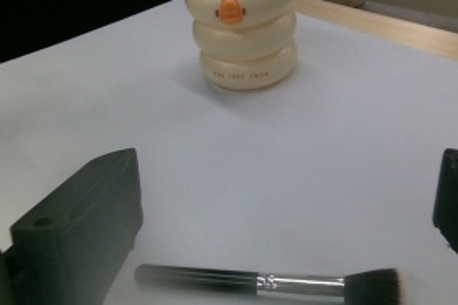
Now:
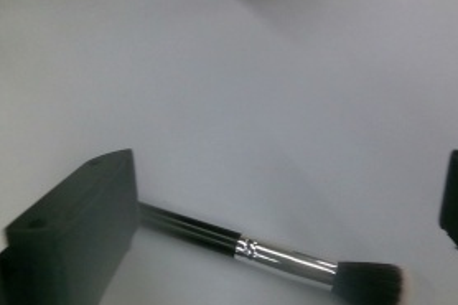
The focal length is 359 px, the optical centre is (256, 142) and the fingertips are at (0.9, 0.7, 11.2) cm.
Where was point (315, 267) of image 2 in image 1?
[328, 284]
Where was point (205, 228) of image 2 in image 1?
[224, 271]
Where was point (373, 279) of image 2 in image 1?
[377, 282]
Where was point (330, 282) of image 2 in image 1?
[341, 294]
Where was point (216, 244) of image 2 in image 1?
[237, 283]
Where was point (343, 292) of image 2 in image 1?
[353, 299]
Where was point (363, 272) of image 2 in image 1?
[368, 278]
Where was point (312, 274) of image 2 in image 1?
[325, 290]
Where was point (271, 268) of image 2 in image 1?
[288, 294]
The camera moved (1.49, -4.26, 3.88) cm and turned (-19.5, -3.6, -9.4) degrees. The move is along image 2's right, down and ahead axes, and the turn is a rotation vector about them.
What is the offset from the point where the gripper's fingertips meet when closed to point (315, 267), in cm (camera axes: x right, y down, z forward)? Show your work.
Match in image 1: (328, 284)
Lens distortion: small
Corrected for the turn = (328, 284) rotated by (19.5, 3.6, 9.4) degrees = (332, 167)
Shift in y = 167 - 267 = -100 px
Pixels from centre = 167 - 142 = 25 px
Depth = (focal length × move down - pixels from centre × move ahead) / shift = (359 × (-4.26) - 25 × 3.88) / (-100) = (-1529.34 - 97) / (-100) = -1626.34 / (-100) = 16.3 cm
Right of the camera = (x - centre x) × depth / focal length = (315 - 256) × 16.3 / 359 = 2.7 cm
Down from the camera = (y - centre y) × depth / focal length = (267 - 142) × 16.3 / 359 = 5.7 cm
Offset = (right, down, depth) - fingertips = (2.7, 5.7, 16.3) - (0.9, 0.7, 11.2) = (1.8, 5.0, 5.1) cm
Would closing now pinch that exact spot? no
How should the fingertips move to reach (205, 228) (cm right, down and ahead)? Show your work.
Match in image 1: (224, 271)
Lens distortion: small
Corrected for the turn = (224, 271) rotated by (19.5, 3.6, 9.4) degrees = (238, 139)
Shift in y = 139 - 228 = -89 px
Pixels from centre = 139 - 142 = -3 px
Depth = (focal length × move down - pixels from centre × move ahead) / shift = (359 × (-4.26) - (-3) × 3.88) / (-89) = (-1529.34 - (-11.64)) / (-89) = -1517.7 / (-89) = 17.1 cm
Right of the camera = (x - centre x) × depth / focal length = (205 - 256) × 17.1 / 359 = -2.4 cm
Down from the camera = (y - centre y) × depth / focal length = (228 - 142) × 17.1 / 359 = 4.1 cm
Offset = (right, down, depth) - fingertips = (-2.4, 4.1, 17.1) - (0.9, 0.7, 11.2) = (-3.3, 3.4, 5.9) cm
Would closing now pinch that exact spot? no
